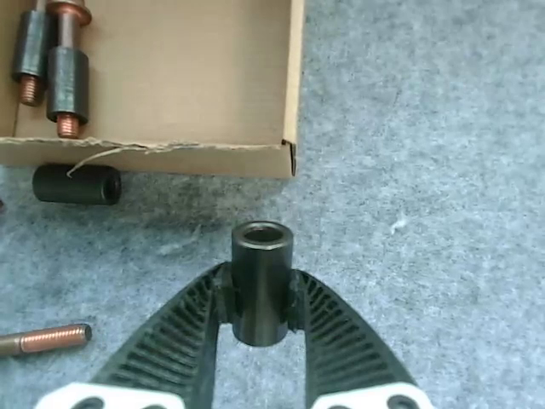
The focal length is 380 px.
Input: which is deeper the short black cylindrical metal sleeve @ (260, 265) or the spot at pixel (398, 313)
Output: the spot at pixel (398, 313)
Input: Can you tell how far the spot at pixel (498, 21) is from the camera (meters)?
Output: 0.206 m
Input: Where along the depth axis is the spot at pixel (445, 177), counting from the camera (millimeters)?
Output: 191 mm
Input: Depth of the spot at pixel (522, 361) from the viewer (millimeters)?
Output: 175 mm
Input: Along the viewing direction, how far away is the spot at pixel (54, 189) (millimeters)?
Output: 184 mm
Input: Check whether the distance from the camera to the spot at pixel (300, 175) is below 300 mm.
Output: yes
